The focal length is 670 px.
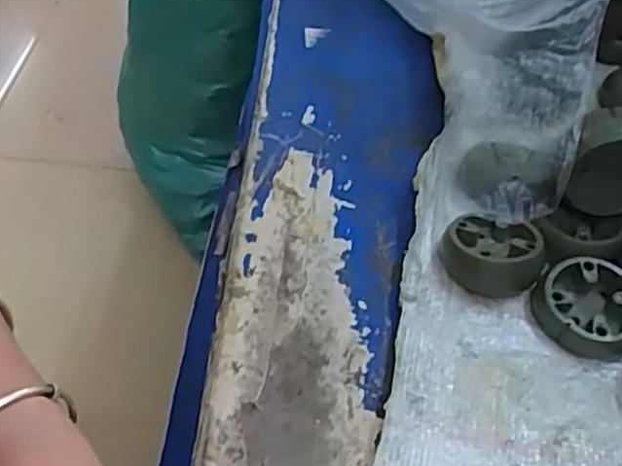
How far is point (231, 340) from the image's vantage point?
33.3cm

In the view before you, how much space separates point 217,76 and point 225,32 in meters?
0.079

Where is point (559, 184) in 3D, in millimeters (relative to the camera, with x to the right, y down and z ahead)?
(134, -26, 372)

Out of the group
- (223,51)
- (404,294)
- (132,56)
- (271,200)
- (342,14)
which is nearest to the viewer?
(404,294)

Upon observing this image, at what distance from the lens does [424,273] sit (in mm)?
369

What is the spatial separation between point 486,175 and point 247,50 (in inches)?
25.70

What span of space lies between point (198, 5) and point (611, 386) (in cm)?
84.8

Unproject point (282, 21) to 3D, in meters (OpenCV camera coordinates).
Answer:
(-0.023, -0.173, 0.554)

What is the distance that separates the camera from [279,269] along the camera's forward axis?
0.367 m

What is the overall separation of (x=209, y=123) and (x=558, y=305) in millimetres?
849

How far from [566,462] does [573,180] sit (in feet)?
0.490

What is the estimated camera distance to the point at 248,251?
37.4 cm

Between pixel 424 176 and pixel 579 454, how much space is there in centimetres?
17.0

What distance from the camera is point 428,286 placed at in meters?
0.365

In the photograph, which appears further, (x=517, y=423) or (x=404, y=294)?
(x=404, y=294)

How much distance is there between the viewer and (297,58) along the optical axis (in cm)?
52.5

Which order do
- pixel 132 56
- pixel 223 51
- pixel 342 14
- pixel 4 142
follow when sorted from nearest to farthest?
pixel 342 14 → pixel 223 51 → pixel 132 56 → pixel 4 142

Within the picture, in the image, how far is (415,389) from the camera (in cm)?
32.2

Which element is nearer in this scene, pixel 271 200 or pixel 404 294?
pixel 404 294

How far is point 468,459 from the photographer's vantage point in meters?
0.300

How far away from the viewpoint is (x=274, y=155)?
0.424m

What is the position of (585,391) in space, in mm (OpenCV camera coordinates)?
(132, 77, 332)

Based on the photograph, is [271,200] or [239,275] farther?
[271,200]
